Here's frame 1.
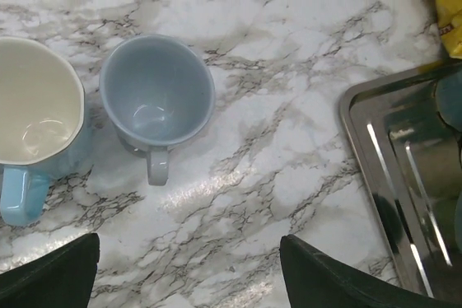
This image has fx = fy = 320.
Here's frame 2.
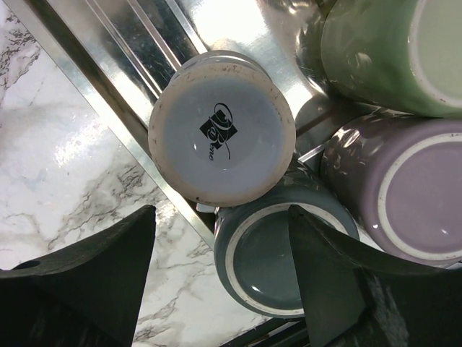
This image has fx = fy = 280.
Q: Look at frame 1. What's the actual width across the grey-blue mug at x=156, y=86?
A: 8.6 cm
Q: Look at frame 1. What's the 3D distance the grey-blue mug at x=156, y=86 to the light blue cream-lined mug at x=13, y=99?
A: 11.1 cm
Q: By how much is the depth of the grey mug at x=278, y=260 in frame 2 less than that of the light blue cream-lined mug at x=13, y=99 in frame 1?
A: 7.7 cm
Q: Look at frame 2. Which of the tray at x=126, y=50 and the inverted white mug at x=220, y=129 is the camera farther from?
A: the tray
